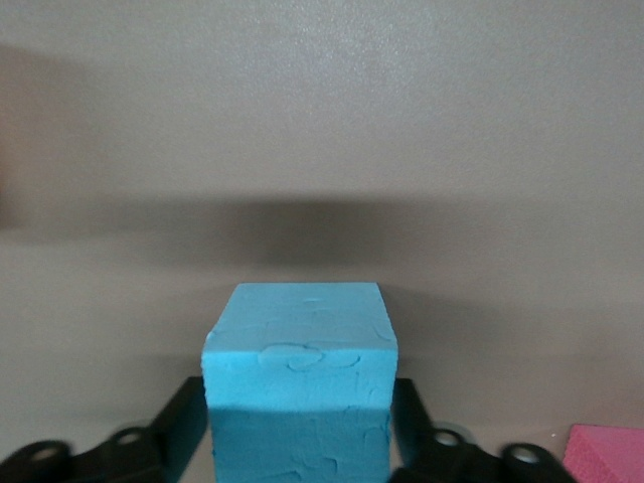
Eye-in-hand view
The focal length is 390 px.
* **sensor-to-pixel (626, 32) distance (millimeters):** 144
* **pixel (406, 95) to pixel (617, 43) dist (millimeters):** 80
* **pixel (406, 95) z distance from camera (millimeters):** 150
* **depth to pixel (106, 330) (millimeters):** 178
* **3D dist pixel (626, 32) to pixel (98, 376) (millimeters):** 265
